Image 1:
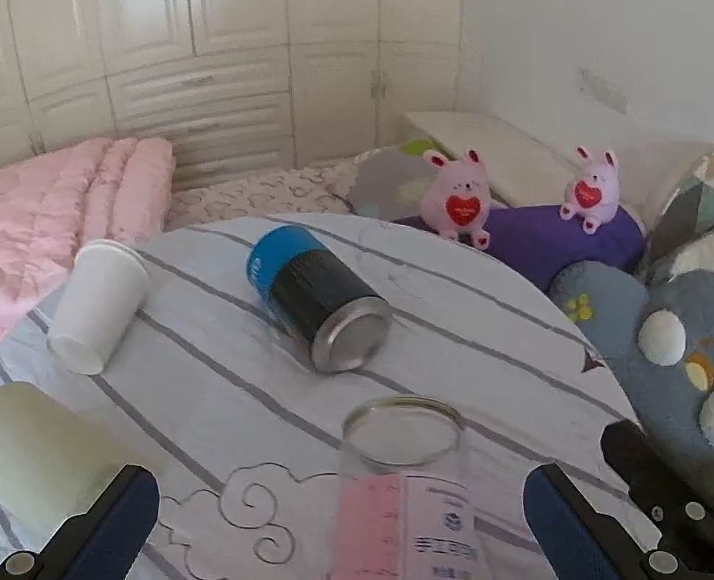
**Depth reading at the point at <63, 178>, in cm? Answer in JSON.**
{"value_cm": 104.7}

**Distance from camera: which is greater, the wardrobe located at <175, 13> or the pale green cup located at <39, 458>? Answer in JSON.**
{"value": "wardrobe"}

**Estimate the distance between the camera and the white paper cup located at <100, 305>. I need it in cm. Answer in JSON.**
{"value_cm": 29.3}

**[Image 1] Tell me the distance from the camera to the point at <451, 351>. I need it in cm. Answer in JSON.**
{"value_cm": 32.2}

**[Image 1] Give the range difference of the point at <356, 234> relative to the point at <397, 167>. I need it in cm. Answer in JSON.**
{"value_cm": -81.7}

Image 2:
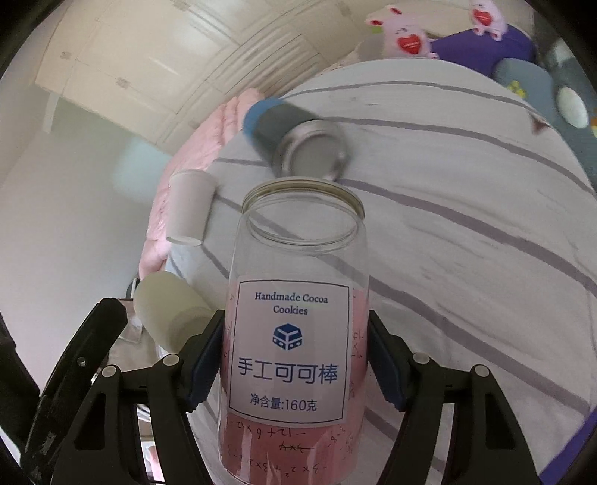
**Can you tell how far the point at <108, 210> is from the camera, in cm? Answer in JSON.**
{"value_cm": 204.5}

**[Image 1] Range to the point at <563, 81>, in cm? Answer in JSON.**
{"value_cm": 126.4}

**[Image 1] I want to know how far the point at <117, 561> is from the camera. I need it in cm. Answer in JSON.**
{"value_cm": 7.2}

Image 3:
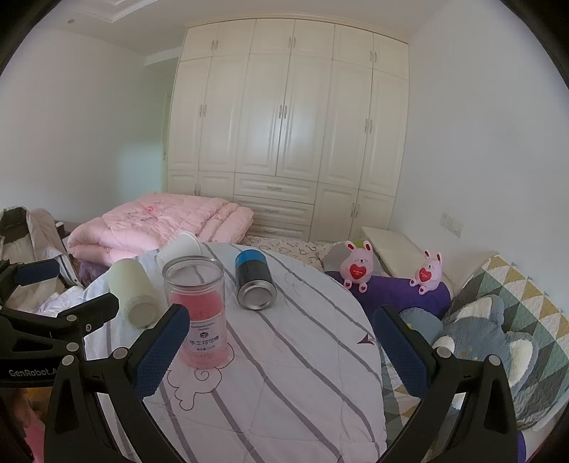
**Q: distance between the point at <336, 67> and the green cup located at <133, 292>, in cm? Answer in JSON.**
{"value_cm": 225.3}

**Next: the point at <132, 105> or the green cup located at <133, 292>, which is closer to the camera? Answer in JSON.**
{"value": "green cup located at <133, 292>"}

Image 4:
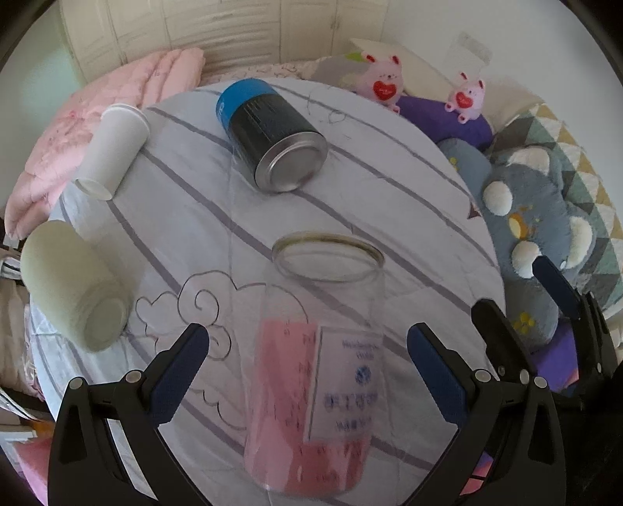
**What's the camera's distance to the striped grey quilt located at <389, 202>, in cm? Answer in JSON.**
{"value_cm": 20.1}

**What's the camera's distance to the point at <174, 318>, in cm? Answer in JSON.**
{"value_cm": 15.3}

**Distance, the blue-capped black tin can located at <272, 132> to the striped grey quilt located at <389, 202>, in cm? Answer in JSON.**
{"value_cm": 11.7}

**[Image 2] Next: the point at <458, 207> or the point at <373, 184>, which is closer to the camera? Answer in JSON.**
{"value": "point at <458, 207>"}

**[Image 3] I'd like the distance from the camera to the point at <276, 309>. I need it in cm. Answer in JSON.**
{"value_cm": 36.6}

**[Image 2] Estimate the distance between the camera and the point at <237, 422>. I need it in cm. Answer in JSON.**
{"value_cm": 6.6}

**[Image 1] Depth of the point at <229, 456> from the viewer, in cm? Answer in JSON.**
{"value_cm": 25.0}

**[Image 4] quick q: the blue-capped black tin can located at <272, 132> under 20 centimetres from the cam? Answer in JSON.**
{"value": true}

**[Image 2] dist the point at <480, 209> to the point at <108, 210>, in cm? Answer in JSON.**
{"value_cm": 308.0}

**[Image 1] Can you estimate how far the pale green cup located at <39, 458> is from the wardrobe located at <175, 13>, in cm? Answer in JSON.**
{"value_cm": 188.2}

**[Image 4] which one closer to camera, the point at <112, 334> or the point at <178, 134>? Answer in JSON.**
{"value": "point at <112, 334>"}

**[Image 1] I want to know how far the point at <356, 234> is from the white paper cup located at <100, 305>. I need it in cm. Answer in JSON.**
{"value_cm": 25.6}

